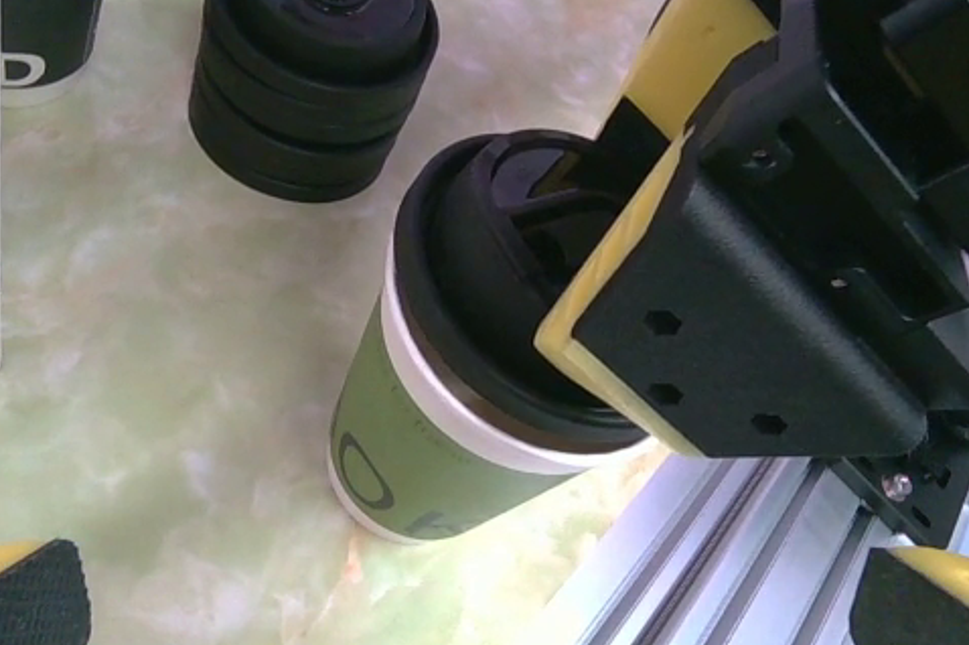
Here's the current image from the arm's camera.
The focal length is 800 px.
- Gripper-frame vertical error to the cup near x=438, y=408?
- Go 0.043 m down.
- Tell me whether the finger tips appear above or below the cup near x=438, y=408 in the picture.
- In the picture, the finger tips are below the cup near x=438, y=408.
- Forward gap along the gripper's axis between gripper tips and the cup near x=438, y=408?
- 0.080 m ahead.
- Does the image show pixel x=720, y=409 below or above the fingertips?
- In the image, pixel x=720, y=409 is above the fingertips.
